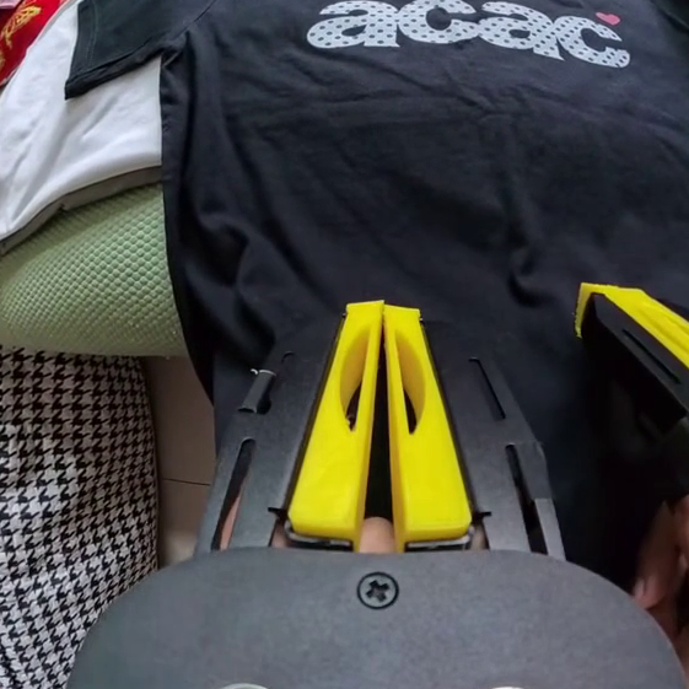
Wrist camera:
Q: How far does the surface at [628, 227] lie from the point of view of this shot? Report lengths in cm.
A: around 17.9 cm
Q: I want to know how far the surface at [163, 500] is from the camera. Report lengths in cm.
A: around 66.3 cm
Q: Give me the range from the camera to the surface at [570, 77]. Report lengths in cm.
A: around 18.6 cm
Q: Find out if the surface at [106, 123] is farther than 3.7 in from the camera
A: yes
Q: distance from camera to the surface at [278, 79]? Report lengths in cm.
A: around 22.3 cm
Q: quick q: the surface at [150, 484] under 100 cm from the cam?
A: yes
